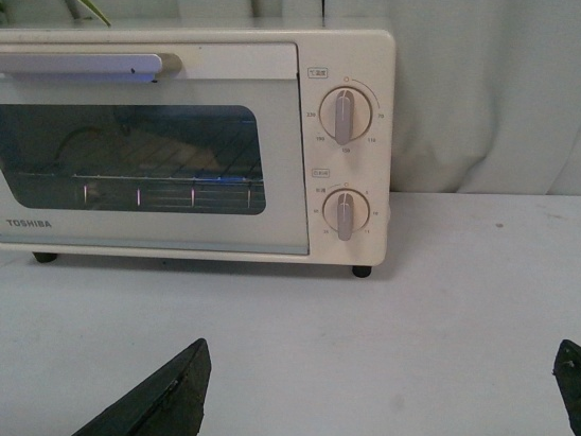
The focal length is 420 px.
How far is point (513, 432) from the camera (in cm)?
25.1
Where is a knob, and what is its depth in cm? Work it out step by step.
Pixel: (345, 107)
Edges: (327, 95), (364, 132)
Apparent span = √((364 − 327)² + (132 − 95)²) = 52 px
Actual span ≈ 3.5 cm
Depth = focal length × actual span ÷ apparent span = 420 × 3.5 ÷ 52 = 28.3 cm
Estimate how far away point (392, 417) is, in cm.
26.1
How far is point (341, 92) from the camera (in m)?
0.278
